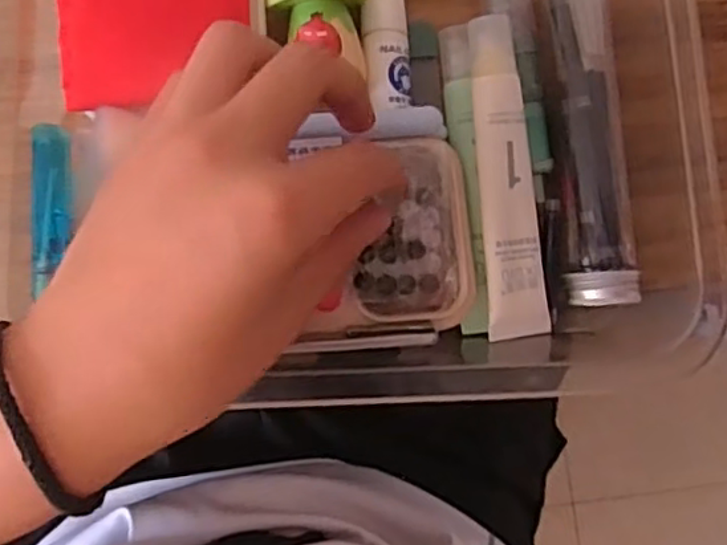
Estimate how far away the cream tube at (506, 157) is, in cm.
29.0
